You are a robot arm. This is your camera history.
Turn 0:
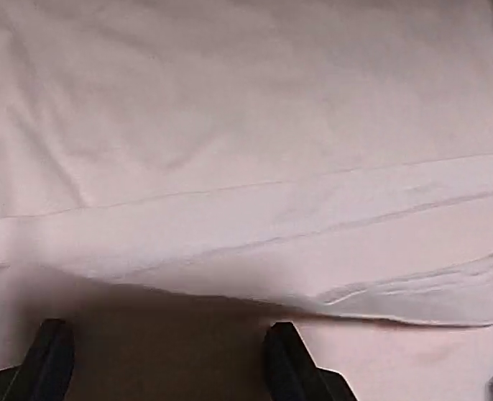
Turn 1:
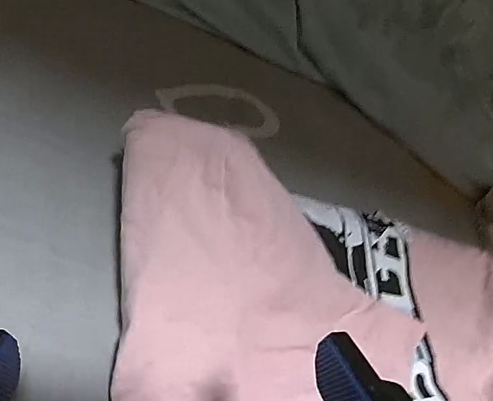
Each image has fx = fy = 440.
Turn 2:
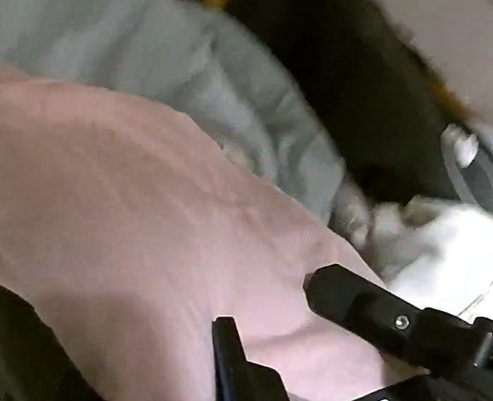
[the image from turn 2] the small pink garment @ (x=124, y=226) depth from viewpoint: 104 millimeters
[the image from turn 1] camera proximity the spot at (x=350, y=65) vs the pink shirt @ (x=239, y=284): The pink shirt @ (x=239, y=284)
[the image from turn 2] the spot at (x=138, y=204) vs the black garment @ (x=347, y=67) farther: The black garment @ (x=347, y=67)
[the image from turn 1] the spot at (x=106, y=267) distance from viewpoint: 206 millimeters
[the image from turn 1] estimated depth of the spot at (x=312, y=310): 233 millimeters
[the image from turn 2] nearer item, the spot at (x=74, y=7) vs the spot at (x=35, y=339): The spot at (x=35, y=339)
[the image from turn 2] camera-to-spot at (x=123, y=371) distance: 81 millimeters
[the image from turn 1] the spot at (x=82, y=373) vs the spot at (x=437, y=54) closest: The spot at (x=82, y=373)
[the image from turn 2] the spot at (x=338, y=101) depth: 491 millimeters
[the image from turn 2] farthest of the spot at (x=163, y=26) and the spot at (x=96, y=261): The spot at (x=163, y=26)
